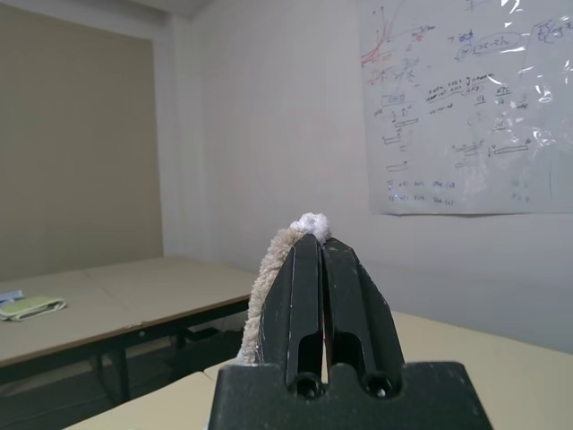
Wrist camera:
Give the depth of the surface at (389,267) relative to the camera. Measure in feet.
4.5 ft.
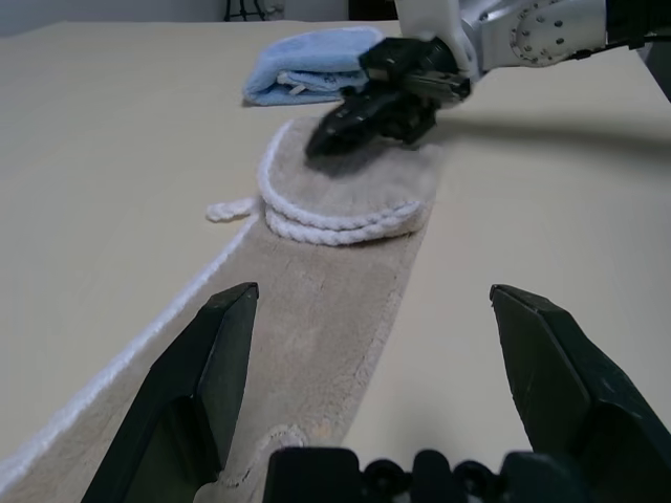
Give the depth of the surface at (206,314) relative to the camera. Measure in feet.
0.3 ft.
